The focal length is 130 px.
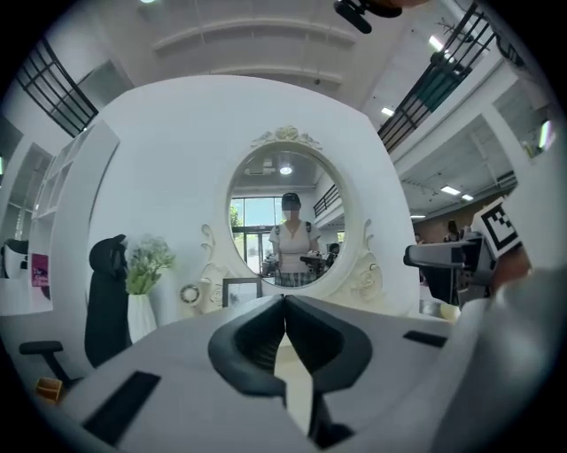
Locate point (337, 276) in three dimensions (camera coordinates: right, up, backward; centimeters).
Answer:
(18.7, -16.2, -41.0)

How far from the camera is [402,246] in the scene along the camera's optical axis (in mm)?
519

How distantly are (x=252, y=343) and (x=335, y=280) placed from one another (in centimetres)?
40.7

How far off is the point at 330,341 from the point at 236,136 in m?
0.699

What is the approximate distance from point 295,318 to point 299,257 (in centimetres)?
36.8

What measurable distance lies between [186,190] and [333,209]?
580 mm

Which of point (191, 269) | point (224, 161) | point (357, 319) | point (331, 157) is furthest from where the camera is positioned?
point (331, 157)

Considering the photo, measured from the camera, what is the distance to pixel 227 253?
15.78 inches

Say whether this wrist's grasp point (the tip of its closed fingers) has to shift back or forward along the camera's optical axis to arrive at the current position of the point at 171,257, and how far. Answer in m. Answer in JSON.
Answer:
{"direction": "forward", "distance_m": 0.168}

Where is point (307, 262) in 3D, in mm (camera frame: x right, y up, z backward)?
(90, -119, -446)

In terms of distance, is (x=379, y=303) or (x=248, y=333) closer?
(x=248, y=333)

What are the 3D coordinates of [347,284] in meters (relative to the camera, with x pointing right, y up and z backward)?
(0.232, -0.199, -0.421)

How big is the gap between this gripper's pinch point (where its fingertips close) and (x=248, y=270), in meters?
0.324

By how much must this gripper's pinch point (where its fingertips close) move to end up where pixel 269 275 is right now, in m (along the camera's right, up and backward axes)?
(-0.047, -0.103, -0.310)

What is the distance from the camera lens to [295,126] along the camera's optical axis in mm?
570

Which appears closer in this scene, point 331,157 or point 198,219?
point 198,219

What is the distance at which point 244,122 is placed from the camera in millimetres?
545

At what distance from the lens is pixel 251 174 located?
504 mm

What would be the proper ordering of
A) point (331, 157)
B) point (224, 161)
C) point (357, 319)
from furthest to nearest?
1. point (331, 157)
2. point (224, 161)
3. point (357, 319)

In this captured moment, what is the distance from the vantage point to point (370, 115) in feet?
8.331

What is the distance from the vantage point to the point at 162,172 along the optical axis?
452 mm

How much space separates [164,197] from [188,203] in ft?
0.426

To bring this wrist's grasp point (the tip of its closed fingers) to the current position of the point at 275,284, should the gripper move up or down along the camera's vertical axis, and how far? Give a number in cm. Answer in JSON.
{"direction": "down", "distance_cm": 13.0}

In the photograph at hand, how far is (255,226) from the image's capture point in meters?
0.459

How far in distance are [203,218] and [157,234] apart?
206mm

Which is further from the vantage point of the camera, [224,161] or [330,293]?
[224,161]

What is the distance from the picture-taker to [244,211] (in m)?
0.465
